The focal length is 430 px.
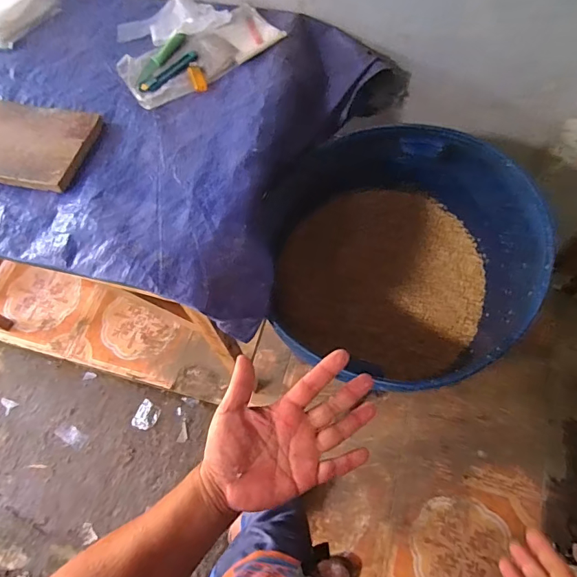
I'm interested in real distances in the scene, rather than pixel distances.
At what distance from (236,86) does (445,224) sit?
0.698 metres

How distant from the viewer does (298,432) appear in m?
0.406

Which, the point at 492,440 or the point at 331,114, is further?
the point at 492,440

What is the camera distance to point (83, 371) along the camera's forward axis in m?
1.492

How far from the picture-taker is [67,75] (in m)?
0.906

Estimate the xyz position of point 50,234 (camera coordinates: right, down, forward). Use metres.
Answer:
(-0.389, -0.088, 0.702)

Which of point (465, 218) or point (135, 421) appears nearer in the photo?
point (465, 218)

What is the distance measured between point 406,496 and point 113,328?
110.4 centimetres

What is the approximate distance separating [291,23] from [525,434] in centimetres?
131.4

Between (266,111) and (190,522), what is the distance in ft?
2.266

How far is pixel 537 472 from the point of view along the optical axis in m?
1.296

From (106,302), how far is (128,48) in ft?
2.964

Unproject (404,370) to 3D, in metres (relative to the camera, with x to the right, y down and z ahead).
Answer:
(0.330, 0.237, 1.244)

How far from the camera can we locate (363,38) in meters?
0.985

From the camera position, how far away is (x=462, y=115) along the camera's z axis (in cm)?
108.2

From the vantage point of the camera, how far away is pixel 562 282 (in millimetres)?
1542

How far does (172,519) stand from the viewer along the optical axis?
1.243 ft

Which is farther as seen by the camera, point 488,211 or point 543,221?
point 488,211

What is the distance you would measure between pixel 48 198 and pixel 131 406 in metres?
0.890

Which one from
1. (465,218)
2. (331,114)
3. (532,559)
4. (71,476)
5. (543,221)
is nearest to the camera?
(532,559)

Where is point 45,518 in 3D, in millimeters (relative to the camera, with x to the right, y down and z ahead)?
(-749, 707, 1290)

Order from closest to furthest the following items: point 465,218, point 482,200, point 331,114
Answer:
point 331,114, point 482,200, point 465,218

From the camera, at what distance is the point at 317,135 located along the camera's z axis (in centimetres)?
98.4
